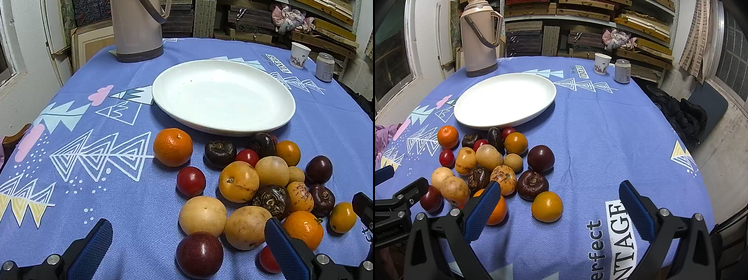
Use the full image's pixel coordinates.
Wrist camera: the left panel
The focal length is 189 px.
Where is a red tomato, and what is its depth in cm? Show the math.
Pixel: (190, 181)
Edge pixels: (176, 182), (206, 182)
Apparent size = 206 - 176 = 30 px
Actual size ≈ 3.1 cm
Distance = focal length × actual size / apparent size = 189 × 3.1 / 30 = 19.5 cm
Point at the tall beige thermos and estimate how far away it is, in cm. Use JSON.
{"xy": [138, 10], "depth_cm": 36.8}
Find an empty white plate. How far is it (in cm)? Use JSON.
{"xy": [223, 99], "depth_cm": 32.7}
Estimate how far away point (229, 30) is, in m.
1.184
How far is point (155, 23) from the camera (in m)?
0.423
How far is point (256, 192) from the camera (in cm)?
18.7
